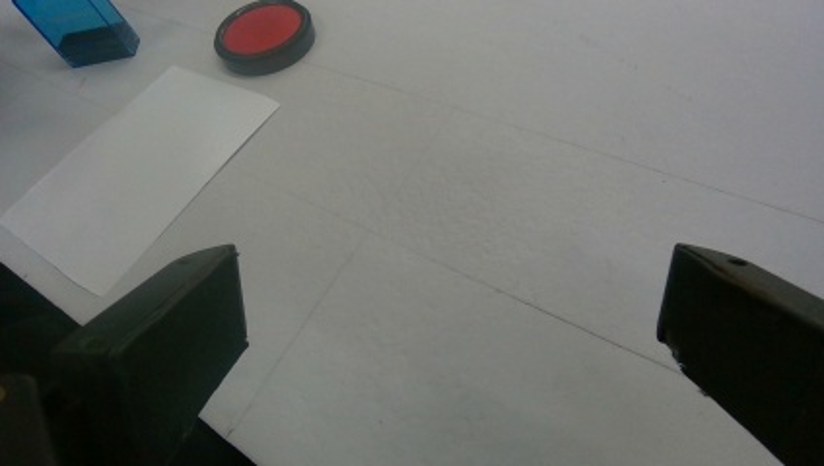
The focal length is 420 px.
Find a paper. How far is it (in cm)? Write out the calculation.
Position in the image: (90, 218)
Edge pixels: (48, 260), (216, 82)
Size in the image = √((216 - 48)² + (260 - 82)²) = 245 px
Actual size ≈ 14.4 cm
Depth = focal length · actual size / size in the image = 420 · 14.4 / 245 = 24.7 cm
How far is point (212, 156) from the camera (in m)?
0.249
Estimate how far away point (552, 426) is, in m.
0.155
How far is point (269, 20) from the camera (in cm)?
29.3
